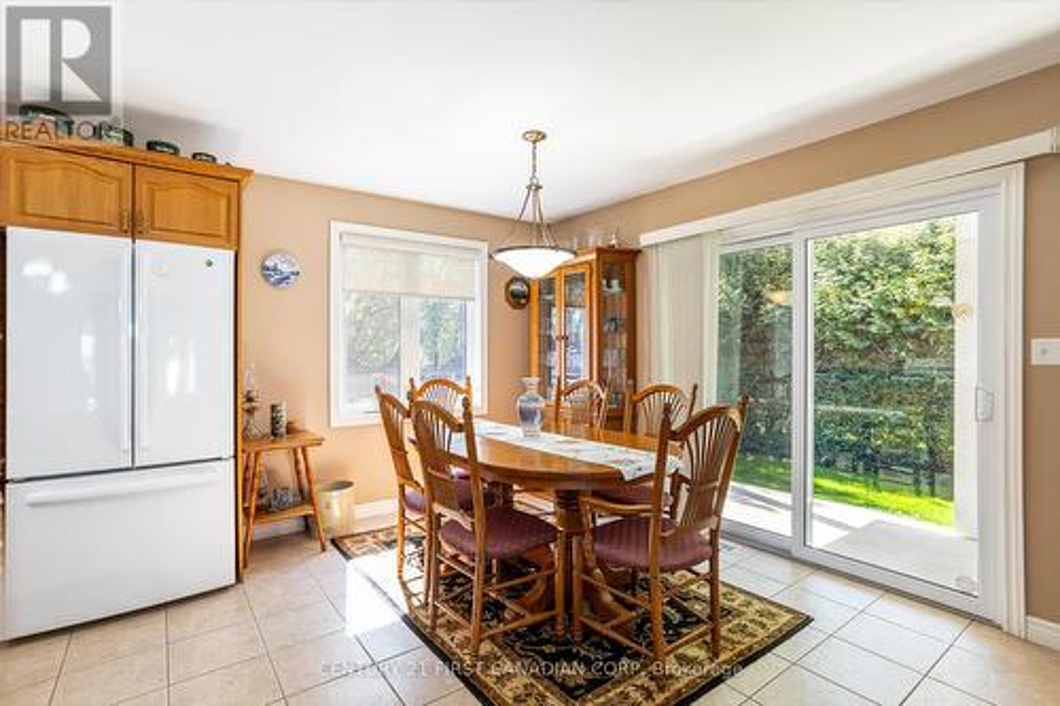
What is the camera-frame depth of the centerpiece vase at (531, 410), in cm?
280.5
